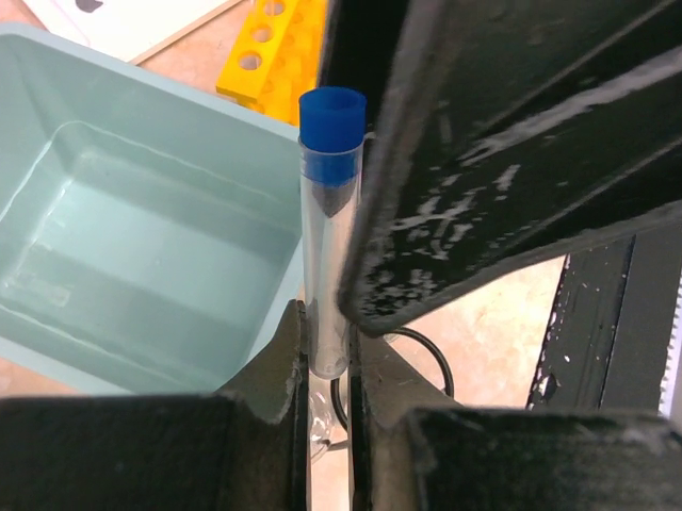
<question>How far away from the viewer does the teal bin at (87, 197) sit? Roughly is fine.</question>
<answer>Roughly 45 centimetres</answer>
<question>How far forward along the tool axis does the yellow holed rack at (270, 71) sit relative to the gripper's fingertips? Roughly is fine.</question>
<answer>Roughly 30 centimetres</answer>
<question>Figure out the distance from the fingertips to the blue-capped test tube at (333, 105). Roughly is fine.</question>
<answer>Roughly 8 centimetres</answer>
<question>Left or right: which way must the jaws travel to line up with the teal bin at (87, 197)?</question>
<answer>Left</answer>
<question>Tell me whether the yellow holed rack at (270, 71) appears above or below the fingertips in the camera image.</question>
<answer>Above</answer>
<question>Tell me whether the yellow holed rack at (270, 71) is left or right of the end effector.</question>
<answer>Left</answer>
